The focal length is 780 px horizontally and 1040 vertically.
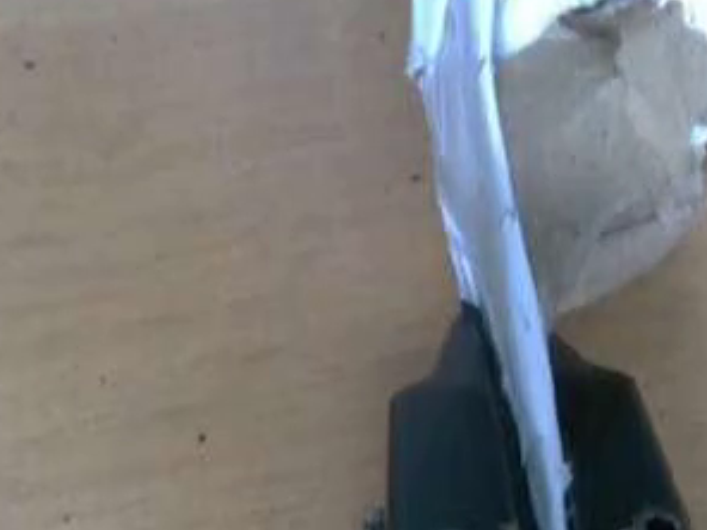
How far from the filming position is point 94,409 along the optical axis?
0.488 ft

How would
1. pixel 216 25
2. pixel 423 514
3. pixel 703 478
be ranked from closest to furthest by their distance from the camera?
pixel 423 514 → pixel 703 478 → pixel 216 25

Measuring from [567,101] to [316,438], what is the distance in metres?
0.062

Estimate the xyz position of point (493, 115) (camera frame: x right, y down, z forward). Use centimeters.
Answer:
(2.2, -1.7, 12.0)

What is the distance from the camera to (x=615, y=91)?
133mm

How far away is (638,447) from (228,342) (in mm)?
80

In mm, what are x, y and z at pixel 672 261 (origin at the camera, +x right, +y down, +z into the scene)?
(60, 0, 143)

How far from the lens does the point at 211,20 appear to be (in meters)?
0.184

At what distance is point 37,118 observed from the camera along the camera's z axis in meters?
0.179

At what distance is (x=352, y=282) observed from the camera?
0.151 metres

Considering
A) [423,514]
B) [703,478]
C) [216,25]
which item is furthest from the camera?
[216,25]

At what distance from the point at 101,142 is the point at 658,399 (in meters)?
0.122

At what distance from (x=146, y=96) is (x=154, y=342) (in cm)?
4.7

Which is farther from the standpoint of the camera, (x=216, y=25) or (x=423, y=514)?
(x=216, y=25)

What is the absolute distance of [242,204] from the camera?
162 millimetres

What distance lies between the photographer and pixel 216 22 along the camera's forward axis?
18.4 cm

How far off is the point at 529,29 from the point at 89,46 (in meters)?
0.104

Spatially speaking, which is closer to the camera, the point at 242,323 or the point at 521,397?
the point at 521,397

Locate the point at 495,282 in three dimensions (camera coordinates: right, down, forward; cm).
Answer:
(2.2, 0.2, 11.9)

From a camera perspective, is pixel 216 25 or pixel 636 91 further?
pixel 216 25

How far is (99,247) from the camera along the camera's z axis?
0.535 feet

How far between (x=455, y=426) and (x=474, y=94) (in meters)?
0.041

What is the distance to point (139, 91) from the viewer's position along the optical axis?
0.586 feet
